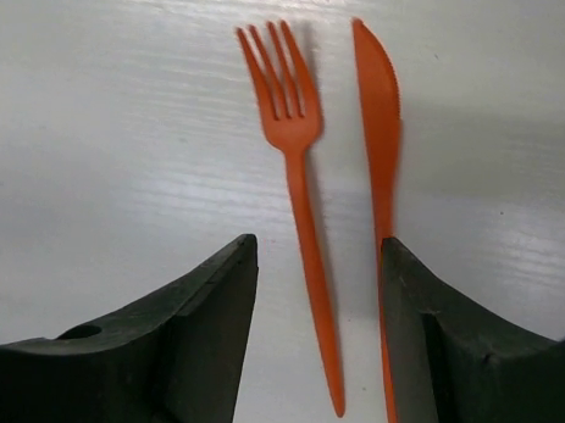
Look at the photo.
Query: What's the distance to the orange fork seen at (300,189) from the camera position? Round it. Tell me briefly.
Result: Close to 7 inches.
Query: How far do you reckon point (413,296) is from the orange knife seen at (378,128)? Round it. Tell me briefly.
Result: I get 4 inches.
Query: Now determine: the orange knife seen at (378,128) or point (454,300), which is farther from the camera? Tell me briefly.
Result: The orange knife seen at (378,128), by depth.
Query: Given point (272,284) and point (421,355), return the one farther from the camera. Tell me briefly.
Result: It would be point (272,284).
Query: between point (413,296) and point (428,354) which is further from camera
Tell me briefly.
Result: That's point (413,296).
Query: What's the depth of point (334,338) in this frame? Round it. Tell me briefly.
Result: 8 inches.
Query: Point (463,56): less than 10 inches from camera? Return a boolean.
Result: true
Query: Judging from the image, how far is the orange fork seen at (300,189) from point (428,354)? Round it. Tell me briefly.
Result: I get 5 inches.
